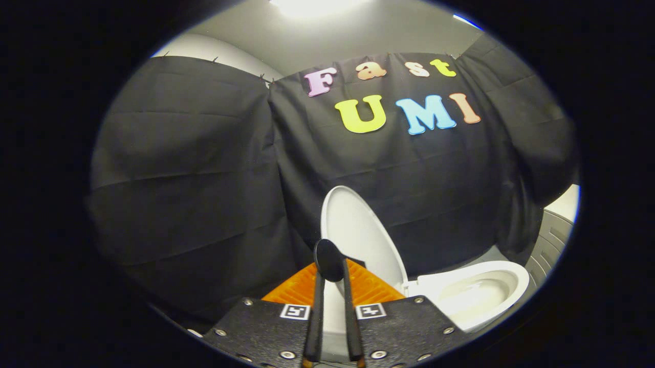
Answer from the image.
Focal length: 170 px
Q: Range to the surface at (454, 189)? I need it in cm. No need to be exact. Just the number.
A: 85
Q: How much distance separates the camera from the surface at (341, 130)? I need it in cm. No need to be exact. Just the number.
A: 102
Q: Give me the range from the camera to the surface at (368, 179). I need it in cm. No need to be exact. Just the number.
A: 97
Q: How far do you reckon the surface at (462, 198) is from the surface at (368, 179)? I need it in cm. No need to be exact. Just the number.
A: 64
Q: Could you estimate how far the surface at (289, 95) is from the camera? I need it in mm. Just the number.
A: 1130
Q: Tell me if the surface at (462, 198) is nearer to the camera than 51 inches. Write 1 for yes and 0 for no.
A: 1
